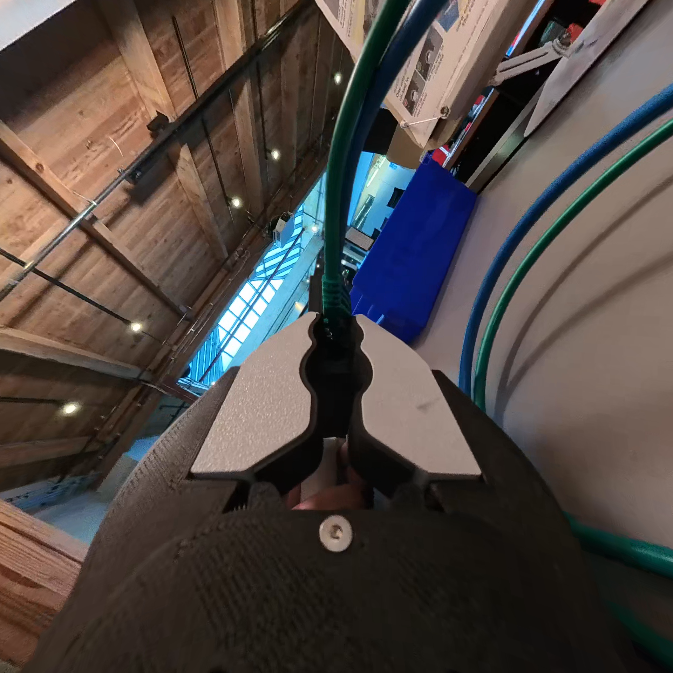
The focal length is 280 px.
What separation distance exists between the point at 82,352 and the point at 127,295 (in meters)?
0.917

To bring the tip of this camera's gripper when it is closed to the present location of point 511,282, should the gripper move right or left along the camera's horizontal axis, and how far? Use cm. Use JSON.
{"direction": "right", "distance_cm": 9.5}

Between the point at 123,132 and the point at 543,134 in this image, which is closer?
the point at 543,134

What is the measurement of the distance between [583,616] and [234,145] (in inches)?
211.74

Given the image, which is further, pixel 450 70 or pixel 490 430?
pixel 450 70

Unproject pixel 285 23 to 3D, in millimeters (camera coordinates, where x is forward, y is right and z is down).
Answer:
(3258, -588, -3610)

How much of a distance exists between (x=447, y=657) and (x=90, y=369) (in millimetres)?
5043

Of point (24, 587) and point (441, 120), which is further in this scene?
point (24, 587)

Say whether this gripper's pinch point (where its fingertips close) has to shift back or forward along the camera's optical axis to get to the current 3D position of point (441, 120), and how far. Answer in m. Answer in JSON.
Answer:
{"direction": "forward", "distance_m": 0.206}

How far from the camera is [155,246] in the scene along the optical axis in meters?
3.849

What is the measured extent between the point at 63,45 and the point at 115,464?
514.9 cm

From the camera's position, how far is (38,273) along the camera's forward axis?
8.470ft

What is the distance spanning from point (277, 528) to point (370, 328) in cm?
7.8

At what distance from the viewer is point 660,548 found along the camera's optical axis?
0.206 feet

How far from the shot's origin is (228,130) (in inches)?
157.20

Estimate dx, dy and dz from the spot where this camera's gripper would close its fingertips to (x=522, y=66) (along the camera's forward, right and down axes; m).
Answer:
(0.188, 0.219, -0.310)

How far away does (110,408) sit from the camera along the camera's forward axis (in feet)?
15.121

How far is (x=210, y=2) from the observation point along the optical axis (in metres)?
2.812

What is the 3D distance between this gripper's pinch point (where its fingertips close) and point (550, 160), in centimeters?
26.6

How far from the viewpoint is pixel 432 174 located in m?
0.418

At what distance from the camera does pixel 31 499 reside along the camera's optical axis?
3.506 metres

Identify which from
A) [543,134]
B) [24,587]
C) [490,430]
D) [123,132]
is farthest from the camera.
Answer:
[123,132]

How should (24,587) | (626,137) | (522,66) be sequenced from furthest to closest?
1. (24,587)
2. (522,66)
3. (626,137)

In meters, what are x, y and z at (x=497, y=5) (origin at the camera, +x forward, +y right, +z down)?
(0.239, 0.136, -0.280)

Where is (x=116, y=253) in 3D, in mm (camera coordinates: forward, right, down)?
(3117, -2424, -919)

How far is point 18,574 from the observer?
53.5 cm

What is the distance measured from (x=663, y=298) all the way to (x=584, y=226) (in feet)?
0.268
